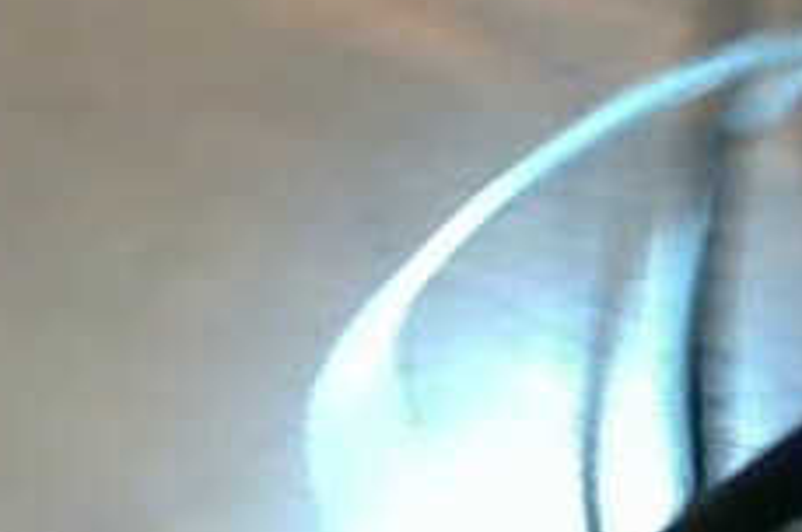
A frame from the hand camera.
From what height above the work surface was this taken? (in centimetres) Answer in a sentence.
The camera is 17.0 centimetres above the work surface.
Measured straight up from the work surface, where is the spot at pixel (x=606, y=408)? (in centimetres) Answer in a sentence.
Measured up from the work surface, the spot at pixel (x=606, y=408) is at 0.0 centimetres.
